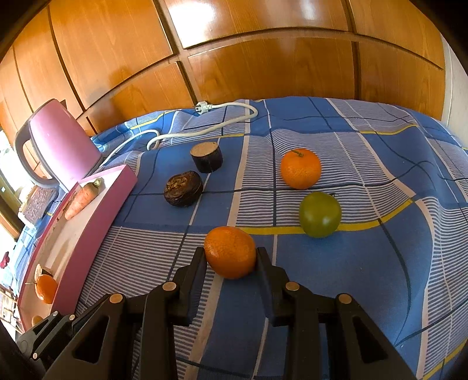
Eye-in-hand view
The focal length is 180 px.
[request] How far does the orange near (x=230, y=248) sit from the green fruit near (x=319, y=210)?
A. 6.6 centimeters
B. 17.6 centimeters
C. 10.8 centimeters
[reply] A. 6.6 centimeters
[request] Give me the width of the orange near (x=230, y=248), please.
A. 1.6 centimeters
B. 13.4 centimeters
C. 3.2 centimeters
D. 6.6 centimeters
[reply] C. 3.2 centimeters
[request] Estimate how far from the lens the green fruit is.
A. 40.4 centimeters
B. 17.4 centimeters
C. 26.5 centimeters
D. 11.4 centimeters
[reply] D. 11.4 centimeters
